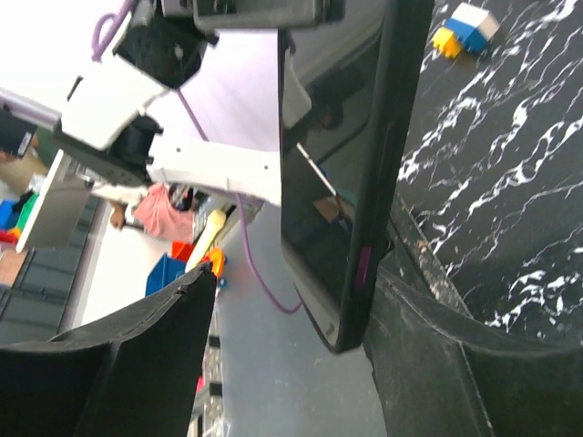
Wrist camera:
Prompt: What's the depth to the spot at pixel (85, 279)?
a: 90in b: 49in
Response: a

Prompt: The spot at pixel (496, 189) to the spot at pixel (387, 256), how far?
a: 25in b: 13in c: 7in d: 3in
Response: c

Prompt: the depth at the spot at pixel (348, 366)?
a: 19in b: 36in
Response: a

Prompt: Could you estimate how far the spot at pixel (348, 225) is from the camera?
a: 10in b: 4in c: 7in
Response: b

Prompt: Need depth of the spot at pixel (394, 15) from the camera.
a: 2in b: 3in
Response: b

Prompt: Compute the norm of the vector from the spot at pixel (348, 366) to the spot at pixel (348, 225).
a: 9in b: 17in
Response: b

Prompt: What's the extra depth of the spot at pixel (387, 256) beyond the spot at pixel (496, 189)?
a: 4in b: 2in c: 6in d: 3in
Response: a

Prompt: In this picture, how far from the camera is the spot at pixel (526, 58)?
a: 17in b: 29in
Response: a

